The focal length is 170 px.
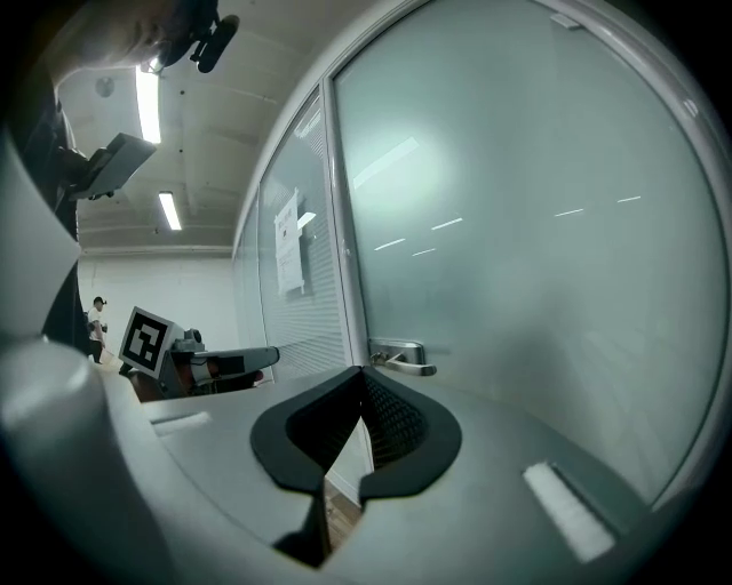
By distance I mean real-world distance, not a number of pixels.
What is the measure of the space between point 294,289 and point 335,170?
53.6 centimetres

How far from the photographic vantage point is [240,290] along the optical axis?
2.266 m

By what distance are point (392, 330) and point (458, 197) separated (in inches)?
13.08

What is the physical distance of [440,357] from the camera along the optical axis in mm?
332

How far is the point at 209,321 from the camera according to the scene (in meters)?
3.276

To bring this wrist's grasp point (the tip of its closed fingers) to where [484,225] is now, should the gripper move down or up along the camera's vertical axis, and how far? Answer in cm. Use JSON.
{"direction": "up", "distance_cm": 16.0}

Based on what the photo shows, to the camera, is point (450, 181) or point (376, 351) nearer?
point (450, 181)

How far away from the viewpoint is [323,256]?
0.587m

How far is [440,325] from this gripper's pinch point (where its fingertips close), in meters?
0.274

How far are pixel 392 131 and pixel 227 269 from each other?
16.299 feet

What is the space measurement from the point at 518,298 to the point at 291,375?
1114 mm

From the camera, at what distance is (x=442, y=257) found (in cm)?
32.1

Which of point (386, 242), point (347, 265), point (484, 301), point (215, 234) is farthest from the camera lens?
point (215, 234)

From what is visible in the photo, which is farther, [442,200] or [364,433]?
[364,433]

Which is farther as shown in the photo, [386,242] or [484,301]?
[386,242]

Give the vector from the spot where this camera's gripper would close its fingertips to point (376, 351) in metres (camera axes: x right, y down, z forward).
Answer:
(0.033, 0.124, 0.346)

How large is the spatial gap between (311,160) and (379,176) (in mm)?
437

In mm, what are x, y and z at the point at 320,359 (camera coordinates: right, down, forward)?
(-186, 290, 643)

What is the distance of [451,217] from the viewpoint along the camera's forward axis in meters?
0.300

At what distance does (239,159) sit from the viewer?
79.38 inches

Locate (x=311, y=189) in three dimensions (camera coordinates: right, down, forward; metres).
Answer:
(-0.228, -0.400, 0.633)

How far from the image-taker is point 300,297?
73.3cm

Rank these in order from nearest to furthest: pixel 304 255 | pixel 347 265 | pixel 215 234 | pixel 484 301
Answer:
pixel 484 301 < pixel 347 265 < pixel 304 255 < pixel 215 234

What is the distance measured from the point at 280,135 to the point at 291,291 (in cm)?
113.2

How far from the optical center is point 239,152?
6.213 feet

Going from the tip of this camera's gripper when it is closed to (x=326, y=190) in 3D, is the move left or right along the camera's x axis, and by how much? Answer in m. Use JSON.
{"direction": "left", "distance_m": 0.132}

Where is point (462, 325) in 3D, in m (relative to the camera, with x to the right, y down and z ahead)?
(0.181, 0.073, 0.299)
